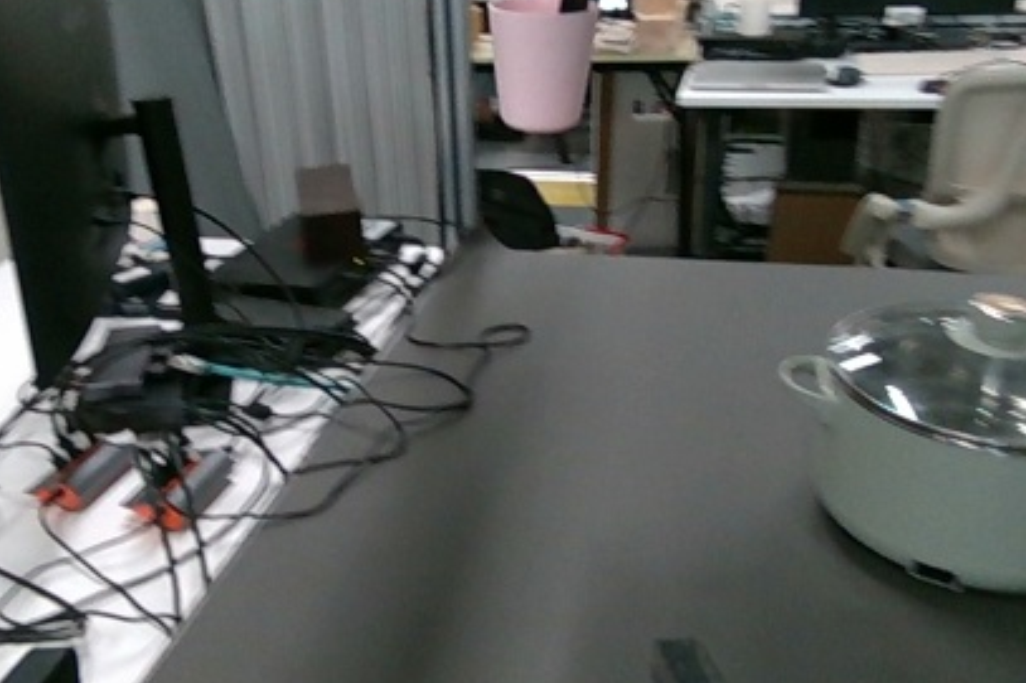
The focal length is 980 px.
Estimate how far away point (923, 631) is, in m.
0.701
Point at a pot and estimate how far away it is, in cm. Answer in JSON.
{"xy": [991, 439], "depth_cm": 66.8}
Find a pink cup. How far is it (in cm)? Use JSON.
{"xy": [560, 41], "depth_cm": 67.8}
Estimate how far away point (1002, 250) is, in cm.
198.2
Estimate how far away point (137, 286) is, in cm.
132.6
